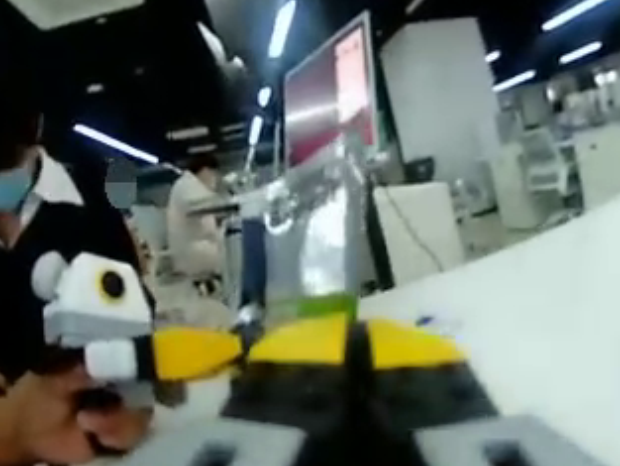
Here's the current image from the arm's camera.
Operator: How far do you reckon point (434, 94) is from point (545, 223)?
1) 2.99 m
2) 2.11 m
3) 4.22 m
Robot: 2) 2.11 m
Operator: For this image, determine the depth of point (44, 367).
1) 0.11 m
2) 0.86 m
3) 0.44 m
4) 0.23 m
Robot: 4) 0.23 m
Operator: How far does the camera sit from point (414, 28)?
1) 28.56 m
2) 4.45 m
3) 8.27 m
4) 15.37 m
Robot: 2) 4.45 m
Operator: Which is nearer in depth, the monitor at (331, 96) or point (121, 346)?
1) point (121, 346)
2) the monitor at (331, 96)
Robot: 1) point (121, 346)
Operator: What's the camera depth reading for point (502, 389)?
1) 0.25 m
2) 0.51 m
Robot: 1) 0.25 m
